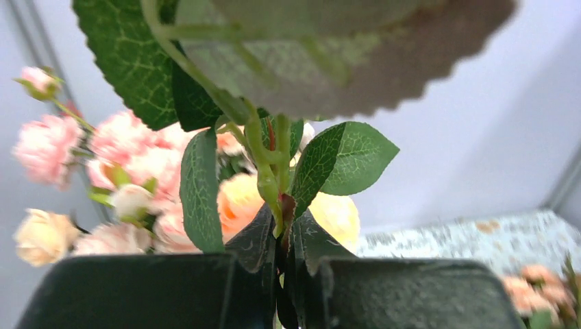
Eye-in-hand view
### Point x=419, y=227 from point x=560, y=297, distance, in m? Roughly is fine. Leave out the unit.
0.31

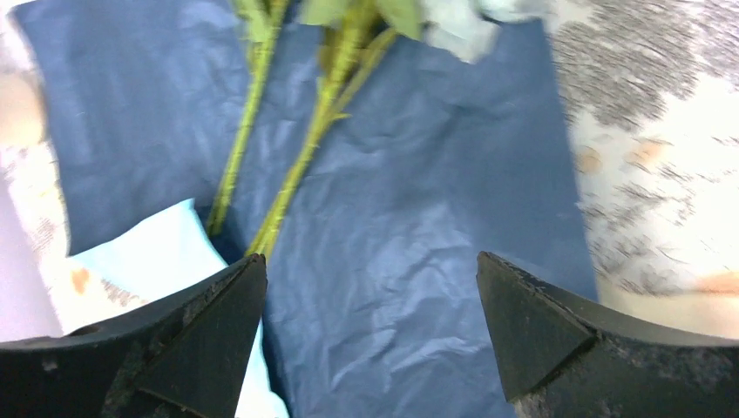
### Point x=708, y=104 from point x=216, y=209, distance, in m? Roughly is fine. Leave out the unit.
0.38

